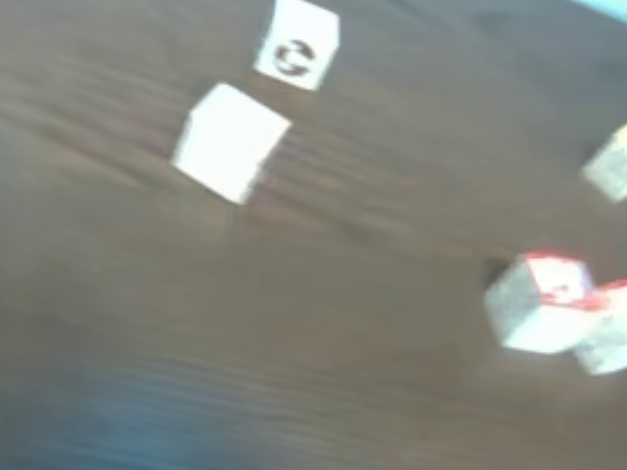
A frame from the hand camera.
Question: Edge to edge, how wide is the block at column 233, row 130, in m?
Answer: 0.034m

